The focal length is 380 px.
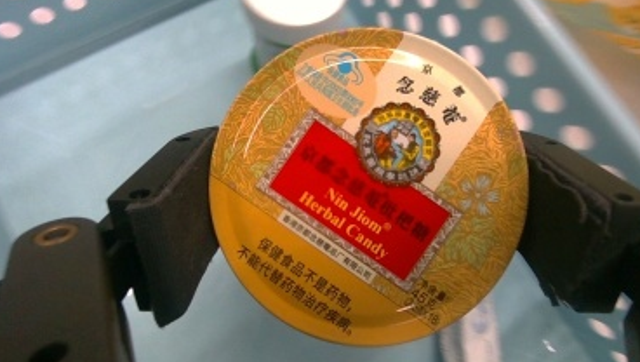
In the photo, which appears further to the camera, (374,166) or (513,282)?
(513,282)

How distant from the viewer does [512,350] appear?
16.4 cm

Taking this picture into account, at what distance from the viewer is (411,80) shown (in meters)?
0.077

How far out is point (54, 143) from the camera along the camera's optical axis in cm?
18.1

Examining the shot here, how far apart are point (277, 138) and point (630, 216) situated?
65 millimetres

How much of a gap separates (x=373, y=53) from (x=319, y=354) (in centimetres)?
13.3

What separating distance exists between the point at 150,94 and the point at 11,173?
0.232 ft

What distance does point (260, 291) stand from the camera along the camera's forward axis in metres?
0.079

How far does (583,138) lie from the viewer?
0.379 ft

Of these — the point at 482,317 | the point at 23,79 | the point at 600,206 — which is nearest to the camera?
the point at 600,206

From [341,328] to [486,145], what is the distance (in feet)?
0.157

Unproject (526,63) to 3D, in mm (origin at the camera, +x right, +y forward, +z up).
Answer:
(68, 121, 39)

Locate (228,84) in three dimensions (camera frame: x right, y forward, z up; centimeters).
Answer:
(-4.5, 19.0, 4.8)

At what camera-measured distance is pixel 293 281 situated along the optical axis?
78mm

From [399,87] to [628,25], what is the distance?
16.5 cm

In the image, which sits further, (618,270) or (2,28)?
(2,28)

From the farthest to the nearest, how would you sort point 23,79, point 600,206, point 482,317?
point 23,79 → point 482,317 → point 600,206

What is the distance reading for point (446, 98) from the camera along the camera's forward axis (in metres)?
0.076

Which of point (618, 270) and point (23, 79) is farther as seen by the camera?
point (23, 79)

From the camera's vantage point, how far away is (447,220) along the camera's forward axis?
0.248ft

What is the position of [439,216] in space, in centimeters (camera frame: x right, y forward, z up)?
(2.4, 7.6, -0.7)

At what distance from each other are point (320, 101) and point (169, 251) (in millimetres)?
41

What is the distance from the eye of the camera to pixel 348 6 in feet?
0.655
